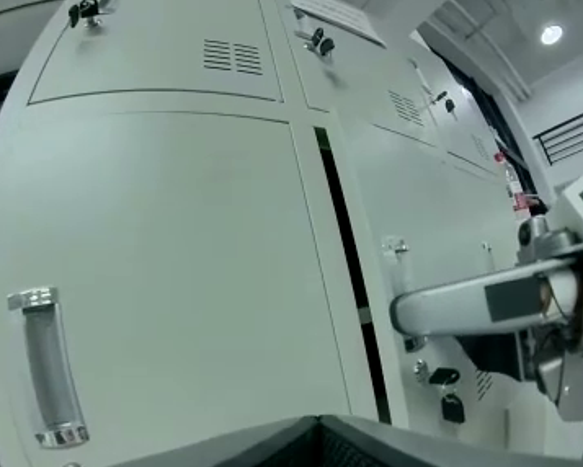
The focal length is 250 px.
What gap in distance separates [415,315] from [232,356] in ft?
0.419

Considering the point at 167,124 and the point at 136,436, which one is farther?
the point at 167,124

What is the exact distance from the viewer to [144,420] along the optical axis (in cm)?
12.1

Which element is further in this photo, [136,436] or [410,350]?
[410,350]

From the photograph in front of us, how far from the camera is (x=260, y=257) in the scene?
0.645 feet

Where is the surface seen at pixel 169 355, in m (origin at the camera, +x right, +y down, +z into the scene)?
(-0.085, 0.078, 0.145)

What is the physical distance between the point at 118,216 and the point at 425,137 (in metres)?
0.437

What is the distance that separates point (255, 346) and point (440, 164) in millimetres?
396

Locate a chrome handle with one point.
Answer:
(48, 363)

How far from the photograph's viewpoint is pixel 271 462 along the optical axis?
5.7 cm

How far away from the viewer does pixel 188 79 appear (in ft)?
0.777

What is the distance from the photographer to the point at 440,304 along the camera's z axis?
12.2 cm

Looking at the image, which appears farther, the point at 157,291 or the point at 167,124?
the point at 167,124

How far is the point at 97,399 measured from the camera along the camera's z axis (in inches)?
4.56

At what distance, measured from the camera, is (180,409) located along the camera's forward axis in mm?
133

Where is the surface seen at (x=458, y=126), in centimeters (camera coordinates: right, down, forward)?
(36.3, -25.9, 48.8)

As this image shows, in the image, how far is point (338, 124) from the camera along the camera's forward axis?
29.4 cm

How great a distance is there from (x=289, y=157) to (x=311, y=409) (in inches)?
9.02
